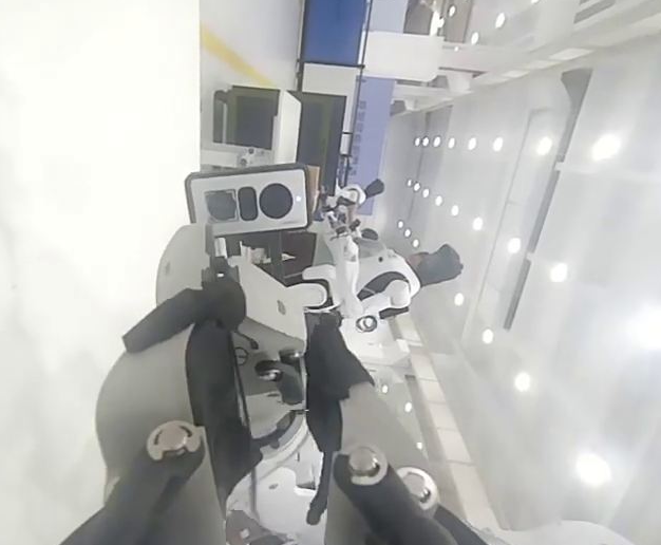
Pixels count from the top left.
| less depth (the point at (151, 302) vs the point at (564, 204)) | point at (151, 302) |
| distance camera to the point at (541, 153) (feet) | 19.6 |
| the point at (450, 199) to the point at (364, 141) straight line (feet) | 4.5 |
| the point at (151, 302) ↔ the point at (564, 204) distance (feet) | 18.6 |
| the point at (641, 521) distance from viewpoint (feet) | 13.0 |
